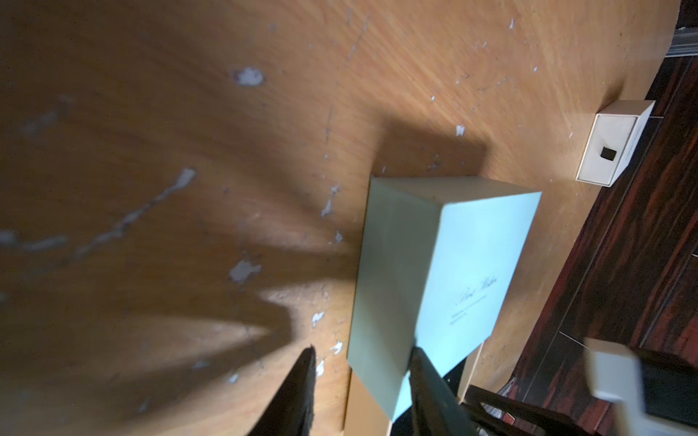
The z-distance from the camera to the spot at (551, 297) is 566 millimeters.
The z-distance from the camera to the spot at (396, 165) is 107 millimeters.
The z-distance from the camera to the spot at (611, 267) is 506 millimeters.
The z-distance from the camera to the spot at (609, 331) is 500 millimeters.
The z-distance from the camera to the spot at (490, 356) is 362 millimeters.
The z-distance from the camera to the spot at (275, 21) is 63 millimeters.
